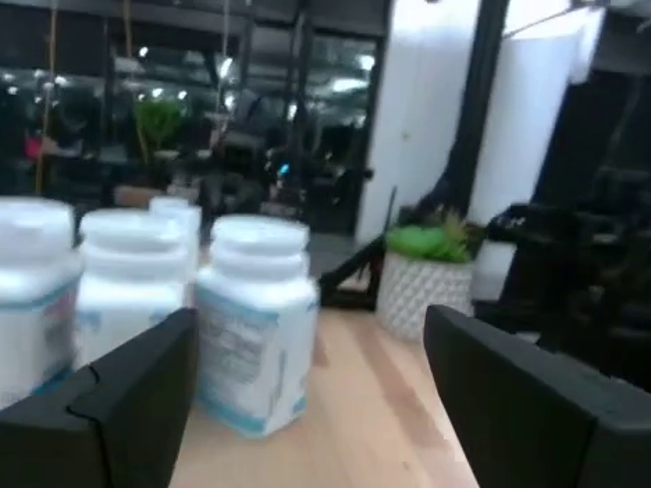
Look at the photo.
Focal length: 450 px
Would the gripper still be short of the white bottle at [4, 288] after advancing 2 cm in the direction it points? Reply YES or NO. YES
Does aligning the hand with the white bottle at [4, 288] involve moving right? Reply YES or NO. NO
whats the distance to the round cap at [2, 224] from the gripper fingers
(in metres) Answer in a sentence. Distance from the claw tips to the round cap at [2, 224] is estimated at 0.111 m.
